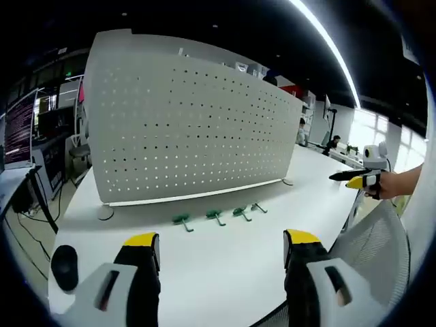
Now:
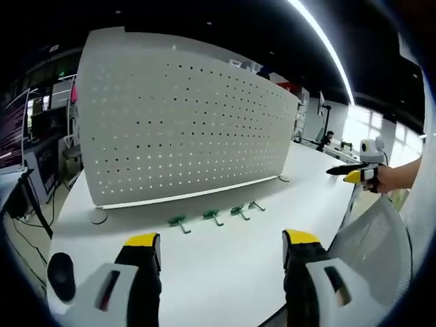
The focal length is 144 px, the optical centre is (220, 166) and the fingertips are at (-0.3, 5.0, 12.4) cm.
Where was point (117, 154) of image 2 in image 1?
[125, 154]
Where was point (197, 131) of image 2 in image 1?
[203, 134]
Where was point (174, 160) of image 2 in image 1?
[180, 161]
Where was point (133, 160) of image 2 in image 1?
[140, 160]
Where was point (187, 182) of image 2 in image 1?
[192, 183]
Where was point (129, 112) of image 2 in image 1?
[137, 114]
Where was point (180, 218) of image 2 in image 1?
[184, 217]
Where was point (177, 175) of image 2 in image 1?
[182, 176]
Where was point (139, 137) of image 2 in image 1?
[146, 138]
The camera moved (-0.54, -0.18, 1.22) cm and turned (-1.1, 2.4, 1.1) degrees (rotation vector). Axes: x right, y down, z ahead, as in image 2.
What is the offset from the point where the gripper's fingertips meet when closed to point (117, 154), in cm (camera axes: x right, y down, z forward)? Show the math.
Same point in image 1: (125, 154)
Lens distortion: too large to triangulate
Depth by eye ≈ 25.0 cm
Right of the camera ≈ -21.9 cm
Down from the camera ≈ -2.7 cm
Offset = (right, down, depth) − fingertips = (-21.9, -2.7, 25.0) − (-0.3, 5.0, 12.4) = (-21.6, -7.7, 12.6) cm
Between the fingers? no
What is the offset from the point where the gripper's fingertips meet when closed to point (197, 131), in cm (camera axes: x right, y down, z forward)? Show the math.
Same point in image 1: (203, 134)
Lens distortion: small
Corrected for the turn = (203, 134) rotated by (1.1, -2.4, -1.1) degrees = (196, 131)
Parallax in x = 196 − 197 = -1 px, too small to triangulate
Depth by eye ≈ 33.7 cm
Right of the camera ≈ -5.4 cm
Down from the camera ≈ -8.6 cm
Offset = (right, down, depth) − fingertips = (-5.4, -8.6, 33.7) − (-0.3, 5.0, 12.4) = (-5.1, -13.6, 21.3) cm
Between the fingers? no
